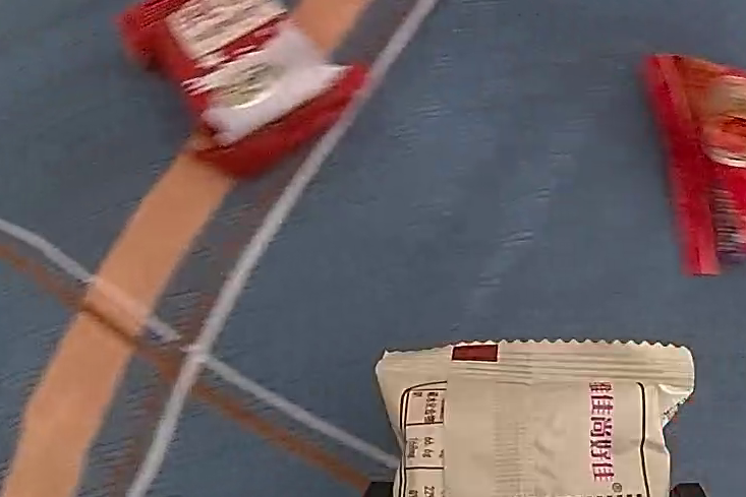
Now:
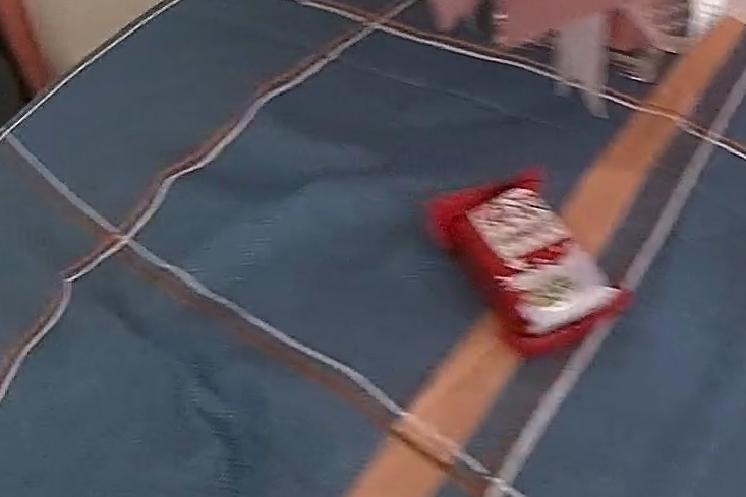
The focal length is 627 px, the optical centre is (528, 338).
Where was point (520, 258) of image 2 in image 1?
[217, 52]
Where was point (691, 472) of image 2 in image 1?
[462, 308]
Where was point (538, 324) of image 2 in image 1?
[231, 128]
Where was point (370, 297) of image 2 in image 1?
[70, 146]
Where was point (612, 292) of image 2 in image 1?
[331, 72]
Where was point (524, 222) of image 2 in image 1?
[232, 9]
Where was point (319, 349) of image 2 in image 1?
[14, 222]
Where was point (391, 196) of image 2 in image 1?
[109, 27]
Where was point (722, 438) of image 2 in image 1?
[509, 256]
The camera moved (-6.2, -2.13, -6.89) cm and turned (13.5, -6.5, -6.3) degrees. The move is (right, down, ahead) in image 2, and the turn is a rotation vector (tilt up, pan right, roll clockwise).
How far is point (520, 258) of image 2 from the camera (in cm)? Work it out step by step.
Match in image 1: (217, 52)
Lens distortion: too large to triangulate
Depth ≈ 24.8 cm
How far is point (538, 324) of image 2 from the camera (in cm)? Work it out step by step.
Match in image 1: (231, 128)
Lens distortion: too large to triangulate
Depth ≈ 23.5 cm
